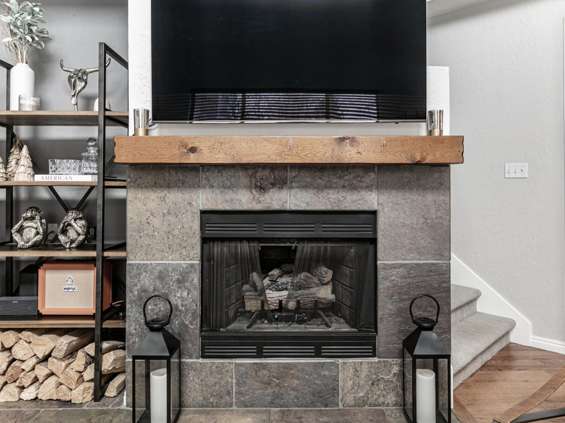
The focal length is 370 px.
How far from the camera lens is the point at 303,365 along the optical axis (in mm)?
1767

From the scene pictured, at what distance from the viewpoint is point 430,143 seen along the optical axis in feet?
5.35

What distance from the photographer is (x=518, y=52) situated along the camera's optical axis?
2582 mm

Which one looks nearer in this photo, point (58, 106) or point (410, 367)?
point (410, 367)

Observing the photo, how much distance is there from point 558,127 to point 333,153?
1800 mm

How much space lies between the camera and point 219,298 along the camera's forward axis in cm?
182

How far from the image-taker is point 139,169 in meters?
1.77

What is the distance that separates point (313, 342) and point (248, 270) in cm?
47

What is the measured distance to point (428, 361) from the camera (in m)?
1.68

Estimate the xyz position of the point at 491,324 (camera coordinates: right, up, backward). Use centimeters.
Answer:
(143, -78, -249)

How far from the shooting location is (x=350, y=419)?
1.66 meters

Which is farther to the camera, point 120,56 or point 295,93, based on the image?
point 120,56

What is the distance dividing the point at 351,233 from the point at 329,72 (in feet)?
2.58

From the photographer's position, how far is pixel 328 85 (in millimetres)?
1771

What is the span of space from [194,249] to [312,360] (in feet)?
2.58

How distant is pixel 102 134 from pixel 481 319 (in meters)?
2.73

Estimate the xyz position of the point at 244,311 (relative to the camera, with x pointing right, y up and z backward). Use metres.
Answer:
(-0.20, -0.51, -1.86)

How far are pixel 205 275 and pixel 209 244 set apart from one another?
16 centimetres

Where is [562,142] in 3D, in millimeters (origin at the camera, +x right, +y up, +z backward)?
(1842, 452, -2384)

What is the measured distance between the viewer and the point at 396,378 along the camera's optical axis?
69.5 inches

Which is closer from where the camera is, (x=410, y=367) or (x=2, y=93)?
(x=410, y=367)
